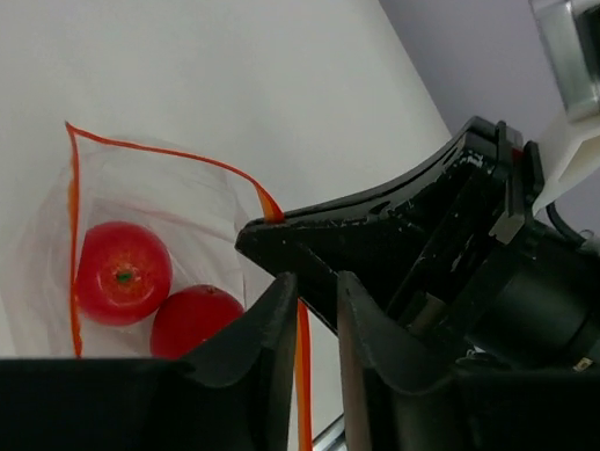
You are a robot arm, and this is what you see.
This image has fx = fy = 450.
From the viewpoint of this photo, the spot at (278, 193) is 47.0 centimeters away.
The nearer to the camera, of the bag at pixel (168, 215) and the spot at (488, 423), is the spot at (488, 423).
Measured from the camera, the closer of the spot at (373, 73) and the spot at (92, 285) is the spot at (92, 285).
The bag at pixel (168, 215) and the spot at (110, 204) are 4.9 centimeters apart.
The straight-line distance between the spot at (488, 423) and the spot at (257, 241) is 18.4 centimeters.
